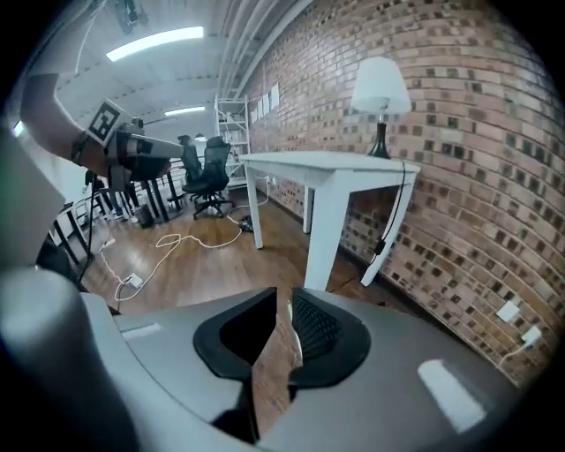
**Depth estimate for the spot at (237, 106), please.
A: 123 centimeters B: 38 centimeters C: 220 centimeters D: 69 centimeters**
C: 220 centimeters

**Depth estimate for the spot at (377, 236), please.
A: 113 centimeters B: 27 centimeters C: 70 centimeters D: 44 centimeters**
C: 70 centimeters

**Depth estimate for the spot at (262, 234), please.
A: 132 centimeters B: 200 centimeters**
A: 132 centimeters

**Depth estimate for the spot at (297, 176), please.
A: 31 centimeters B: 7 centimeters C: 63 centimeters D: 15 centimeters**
A: 31 centimeters

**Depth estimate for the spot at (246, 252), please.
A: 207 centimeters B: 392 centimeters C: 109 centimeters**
C: 109 centimeters

